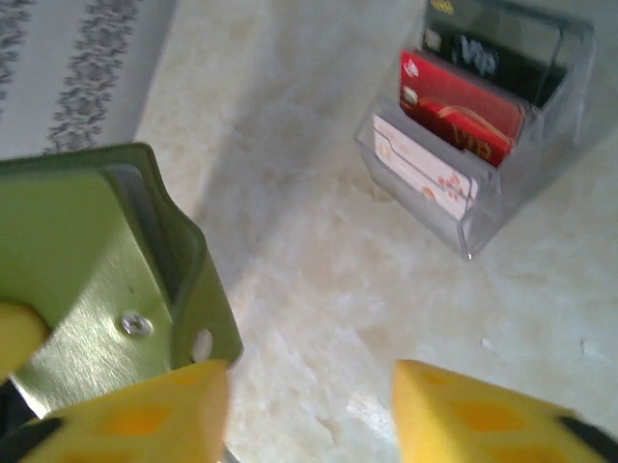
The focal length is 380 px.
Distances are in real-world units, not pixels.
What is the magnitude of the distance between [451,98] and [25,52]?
25.31 inches

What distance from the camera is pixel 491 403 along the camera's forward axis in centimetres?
7.1

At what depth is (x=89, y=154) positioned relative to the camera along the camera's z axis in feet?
0.36

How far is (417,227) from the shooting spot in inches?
10.85

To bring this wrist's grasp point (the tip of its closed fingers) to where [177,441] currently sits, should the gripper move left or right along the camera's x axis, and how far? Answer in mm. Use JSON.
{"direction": "left", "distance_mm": 22}

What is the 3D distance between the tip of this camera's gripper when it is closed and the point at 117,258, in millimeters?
63

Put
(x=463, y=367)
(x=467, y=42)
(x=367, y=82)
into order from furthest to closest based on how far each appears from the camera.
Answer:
(x=367, y=82) > (x=463, y=367) > (x=467, y=42)

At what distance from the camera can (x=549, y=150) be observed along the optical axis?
0.705ft

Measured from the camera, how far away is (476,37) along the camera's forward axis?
205 millimetres

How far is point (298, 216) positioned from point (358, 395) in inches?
6.39

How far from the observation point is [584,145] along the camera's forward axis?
0.712ft

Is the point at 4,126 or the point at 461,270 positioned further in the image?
the point at 4,126

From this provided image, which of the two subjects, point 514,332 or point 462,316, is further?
point 462,316

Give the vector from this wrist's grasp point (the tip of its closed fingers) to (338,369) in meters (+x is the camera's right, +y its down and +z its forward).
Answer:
(0.022, 0.070, 0.203)

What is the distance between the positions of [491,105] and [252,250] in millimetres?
261

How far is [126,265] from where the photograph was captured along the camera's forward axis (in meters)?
0.11

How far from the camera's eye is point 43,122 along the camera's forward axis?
59.6 centimetres

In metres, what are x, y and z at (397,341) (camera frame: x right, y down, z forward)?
(0.063, 0.075, 0.269)

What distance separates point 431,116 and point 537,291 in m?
0.12

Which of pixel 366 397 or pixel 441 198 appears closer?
pixel 441 198

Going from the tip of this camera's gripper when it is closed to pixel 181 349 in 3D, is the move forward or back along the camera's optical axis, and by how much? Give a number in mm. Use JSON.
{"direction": "forward", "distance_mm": 25}

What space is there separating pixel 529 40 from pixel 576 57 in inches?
0.94

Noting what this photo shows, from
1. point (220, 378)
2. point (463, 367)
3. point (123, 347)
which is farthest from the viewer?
point (463, 367)

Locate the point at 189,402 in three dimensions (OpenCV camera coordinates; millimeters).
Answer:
(-22, 31, 69)

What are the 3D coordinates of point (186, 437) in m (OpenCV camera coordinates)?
(-0.021, 0.035, 0.065)

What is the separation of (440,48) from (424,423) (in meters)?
0.23

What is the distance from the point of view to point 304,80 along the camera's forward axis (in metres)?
0.39
